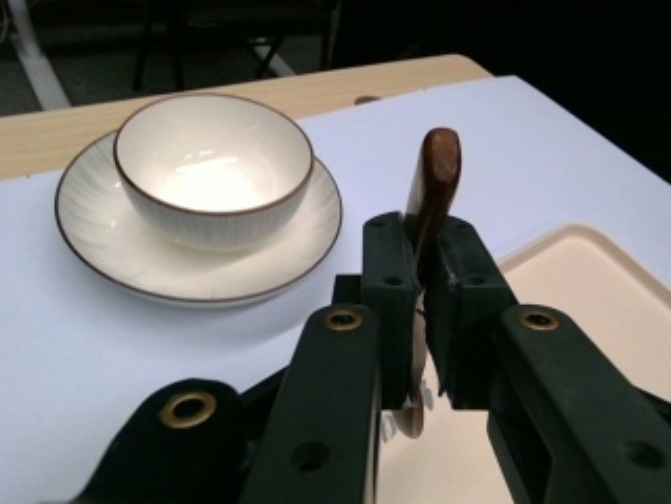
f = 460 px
<question>Let's figure out how wide the bowl is. Report lengths in mm. Number only.</question>
<answer>110</answer>
<question>If I'm looking through this camera, how far away is the bowl (mm)? Number only.</question>
<answer>316</answer>
